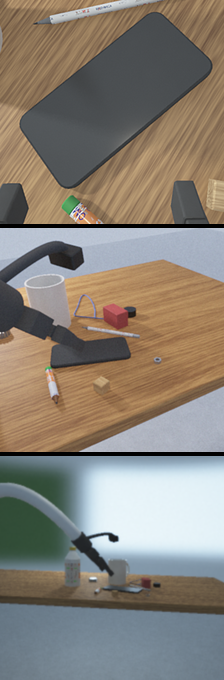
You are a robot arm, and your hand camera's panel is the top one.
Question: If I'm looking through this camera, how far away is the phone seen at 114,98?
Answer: Approximately 20.3 centimeters.

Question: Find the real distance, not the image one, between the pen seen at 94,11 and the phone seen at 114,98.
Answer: Just about 8.6 centimeters.

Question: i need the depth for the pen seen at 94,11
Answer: About 22.6 centimeters from the camera.

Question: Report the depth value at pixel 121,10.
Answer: Estimated at 23.0 centimeters.

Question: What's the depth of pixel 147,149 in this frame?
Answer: It's 19.8 centimeters away.

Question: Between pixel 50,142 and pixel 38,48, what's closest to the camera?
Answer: Pretty sure it's pixel 50,142.

